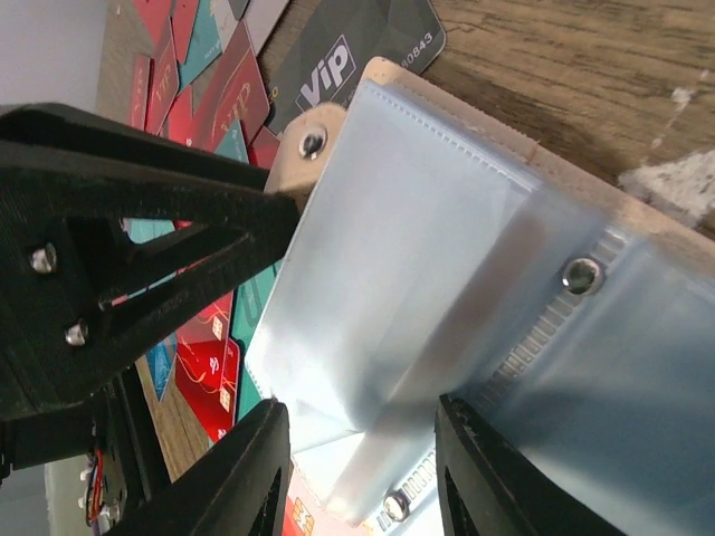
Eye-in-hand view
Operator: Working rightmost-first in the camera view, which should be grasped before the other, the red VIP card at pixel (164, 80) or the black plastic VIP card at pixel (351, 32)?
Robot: the black plastic VIP card
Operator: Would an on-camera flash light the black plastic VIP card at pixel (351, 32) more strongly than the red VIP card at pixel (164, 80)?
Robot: yes
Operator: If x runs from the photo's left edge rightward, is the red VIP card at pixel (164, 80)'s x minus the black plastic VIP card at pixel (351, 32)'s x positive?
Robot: no
